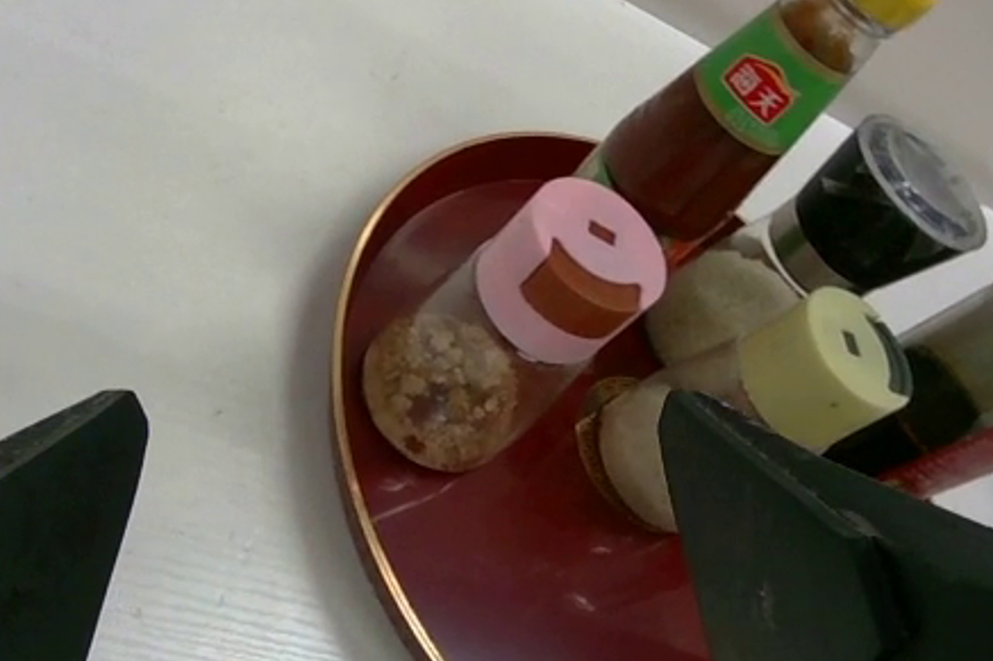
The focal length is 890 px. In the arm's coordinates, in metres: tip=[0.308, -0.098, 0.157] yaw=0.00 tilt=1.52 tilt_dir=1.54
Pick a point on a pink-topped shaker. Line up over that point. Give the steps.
Pink-topped shaker: pixel (466, 369)
Where the gripper would land: (167, 633)
Error right in the picture ≈ 0.066 m
Error up in the picture ≈ 0.076 m
Picture right, in the arm's axes = (cos(yaw), sin(yaw)) = (cos(0.00), sin(0.00)) = (1.000, 0.000)
Picture up, in the arm's axes = (-sin(yaw), cos(yaw)) = (0.000, 1.000)
Move = error right * picture right + error up * picture up = 0.066 * (1.000, 0.000) + 0.076 * (0.000, 1.000) = (0.066, 0.076) m
Goal = tip + move = (0.308, -0.098) + (0.066, 0.076) = (0.374, -0.022) m
Distance to move = sqrt(0.066^2 + 0.076^2) = 0.101 m
Lined up before the move (within 0.02 m)? 0.101 >= 0.02, so no
